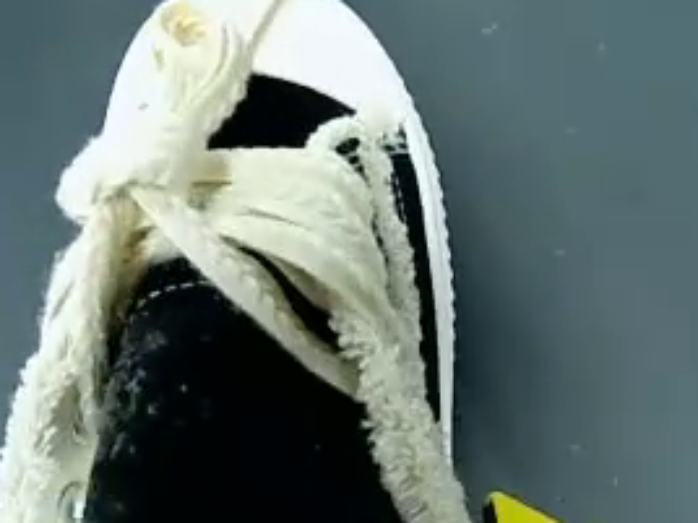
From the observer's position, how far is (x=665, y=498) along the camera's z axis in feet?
0.537

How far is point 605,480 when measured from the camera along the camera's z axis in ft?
0.542

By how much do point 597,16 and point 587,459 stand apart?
171mm

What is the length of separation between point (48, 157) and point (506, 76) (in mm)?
172

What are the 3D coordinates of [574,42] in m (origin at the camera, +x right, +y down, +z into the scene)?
(0.084, -0.086, 0.186)

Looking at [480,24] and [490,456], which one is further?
[480,24]

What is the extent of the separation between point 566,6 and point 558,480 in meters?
0.180

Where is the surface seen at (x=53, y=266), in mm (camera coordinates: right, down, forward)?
(-107, 1, 177)

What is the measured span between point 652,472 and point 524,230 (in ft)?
0.331

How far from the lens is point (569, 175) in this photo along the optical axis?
0.588ft

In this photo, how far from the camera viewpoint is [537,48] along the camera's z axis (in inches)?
7.32

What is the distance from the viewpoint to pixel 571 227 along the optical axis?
0.580 ft

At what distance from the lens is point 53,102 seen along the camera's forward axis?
18.5cm

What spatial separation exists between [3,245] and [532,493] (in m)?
0.210

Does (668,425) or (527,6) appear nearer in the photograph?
(668,425)

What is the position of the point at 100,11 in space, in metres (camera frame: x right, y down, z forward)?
(-0.104, -0.100, 0.190)

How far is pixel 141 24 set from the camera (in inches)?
7.43

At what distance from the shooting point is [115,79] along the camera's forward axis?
0.186m

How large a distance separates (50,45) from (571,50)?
8.16 inches

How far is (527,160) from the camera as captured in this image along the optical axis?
180 mm
